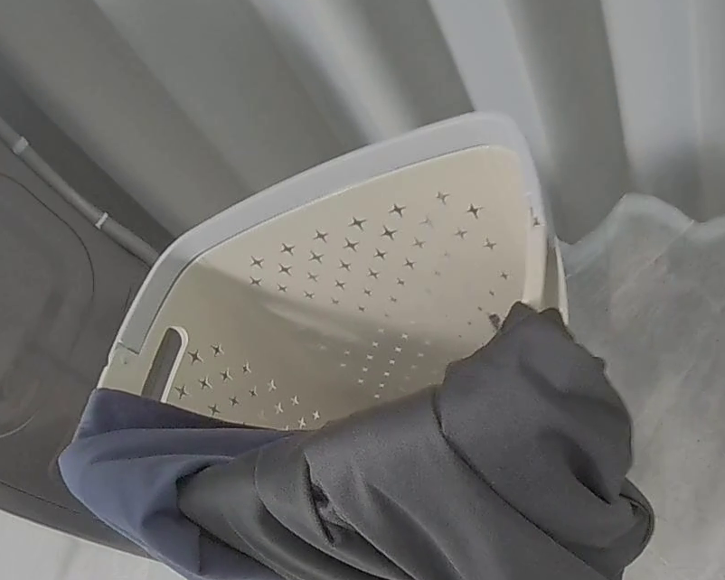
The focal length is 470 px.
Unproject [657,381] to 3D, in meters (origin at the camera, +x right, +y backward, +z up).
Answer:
(0.337, -0.466, -0.093)

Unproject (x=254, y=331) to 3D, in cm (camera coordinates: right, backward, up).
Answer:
(-11.9, -53.7, -4.2)

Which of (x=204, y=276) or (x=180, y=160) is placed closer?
(x=204, y=276)

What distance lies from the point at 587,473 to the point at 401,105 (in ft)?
1.709

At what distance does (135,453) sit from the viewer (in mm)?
338

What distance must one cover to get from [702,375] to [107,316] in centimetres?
77.5

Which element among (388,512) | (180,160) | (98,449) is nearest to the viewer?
(388,512)

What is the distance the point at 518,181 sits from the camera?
1.112 feet

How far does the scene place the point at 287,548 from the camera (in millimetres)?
267

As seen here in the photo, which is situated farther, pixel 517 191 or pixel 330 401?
pixel 330 401

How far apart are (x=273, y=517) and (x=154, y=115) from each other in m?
0.695

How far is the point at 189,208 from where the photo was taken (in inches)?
33.03

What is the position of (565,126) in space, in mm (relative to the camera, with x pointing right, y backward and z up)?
(228, -540, 209)

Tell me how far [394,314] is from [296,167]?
330mm

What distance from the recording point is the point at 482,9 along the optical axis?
0.484 m

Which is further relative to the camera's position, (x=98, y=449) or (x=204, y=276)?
(x=204, y=276)

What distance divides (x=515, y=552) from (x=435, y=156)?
29.0cm

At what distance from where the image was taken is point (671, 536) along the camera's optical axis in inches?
13.72

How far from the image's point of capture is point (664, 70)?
0.468 m

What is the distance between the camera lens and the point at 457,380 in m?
0.176

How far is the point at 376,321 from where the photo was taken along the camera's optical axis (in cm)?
52.8

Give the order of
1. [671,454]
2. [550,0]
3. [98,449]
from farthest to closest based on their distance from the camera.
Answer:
[550,0], [671,454], [98,449]

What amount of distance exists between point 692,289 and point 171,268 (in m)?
0.607
